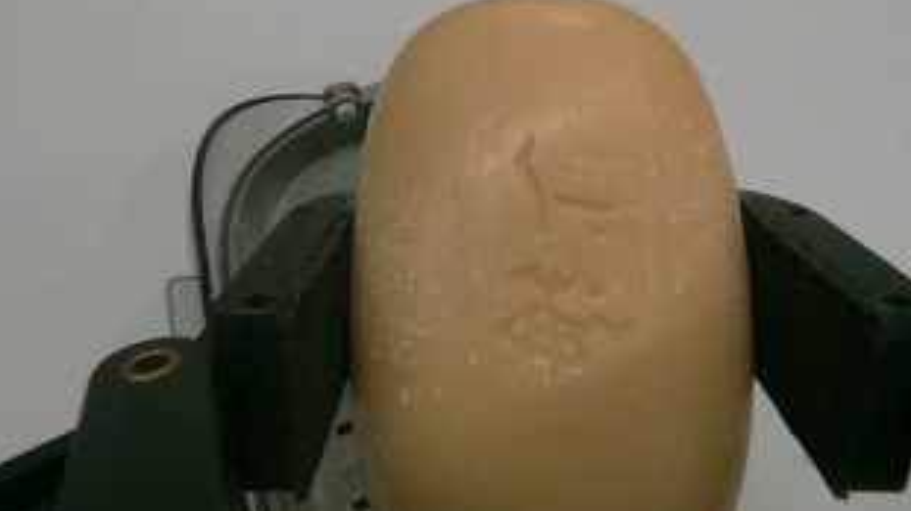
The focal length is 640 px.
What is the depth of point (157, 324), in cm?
18.0
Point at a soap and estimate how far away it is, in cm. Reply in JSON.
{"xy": [551, 342], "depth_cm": 7.2}
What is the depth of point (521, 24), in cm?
8.8
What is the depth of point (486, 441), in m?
0.070
